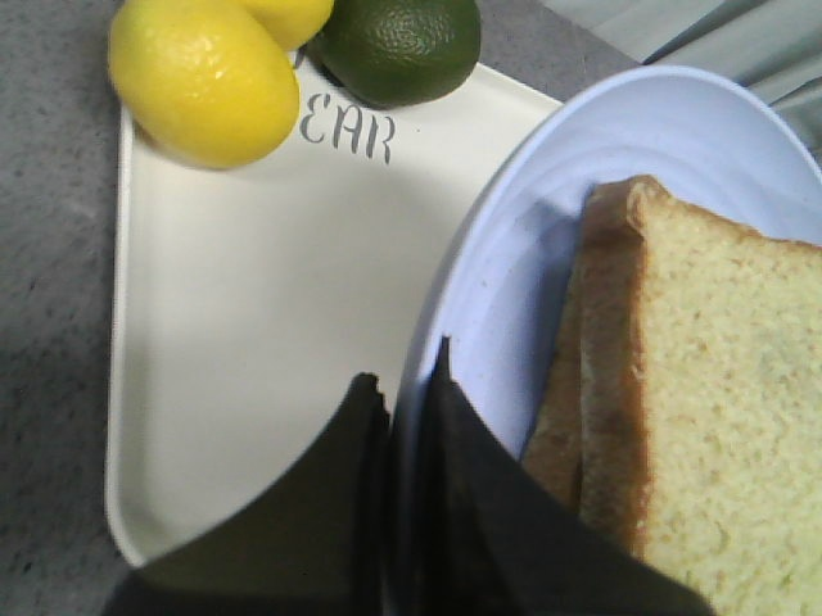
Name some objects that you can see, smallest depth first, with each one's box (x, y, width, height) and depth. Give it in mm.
bread slice: [579, 176, 243, 440], 159 mm
bread slice: [523, 268, 59, 245], 163 mm
yellow lemon: [108, 0, 191, 168], 202 mm

